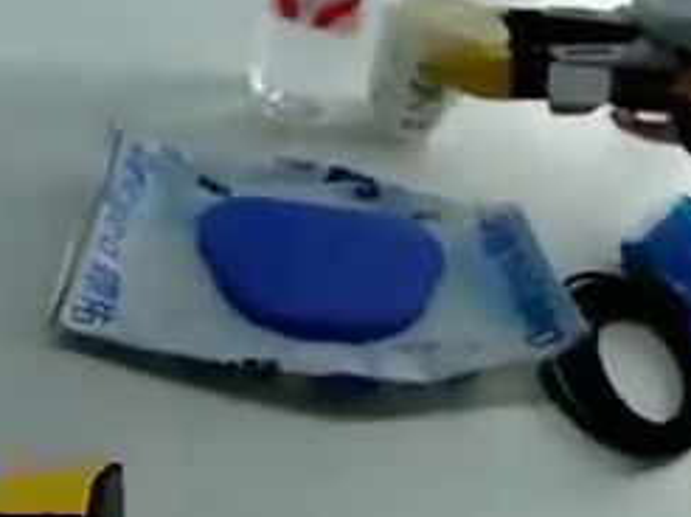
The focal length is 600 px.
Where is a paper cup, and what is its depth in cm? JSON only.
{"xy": [428, 21], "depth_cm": 30.8}
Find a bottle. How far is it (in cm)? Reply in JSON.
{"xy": [310, 49], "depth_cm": 30.3}
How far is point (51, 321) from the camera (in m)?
0.187
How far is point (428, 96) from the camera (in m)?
0.333
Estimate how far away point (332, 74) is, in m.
0.322
